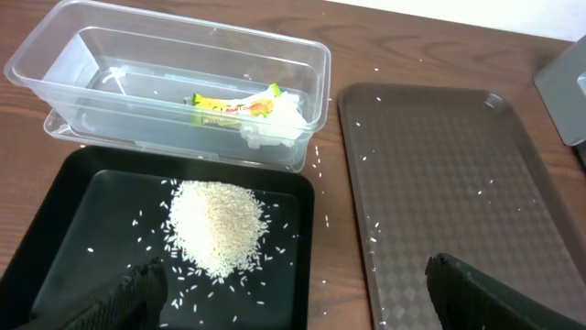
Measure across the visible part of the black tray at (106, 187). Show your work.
Actual size ≈ 27.7 cm
Edge pixels: (24, 237), (310, 237)
Size in pixels = 310 - 24 = 286 px
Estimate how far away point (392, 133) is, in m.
0.440
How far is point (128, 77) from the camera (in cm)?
42.5
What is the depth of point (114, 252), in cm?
31.1
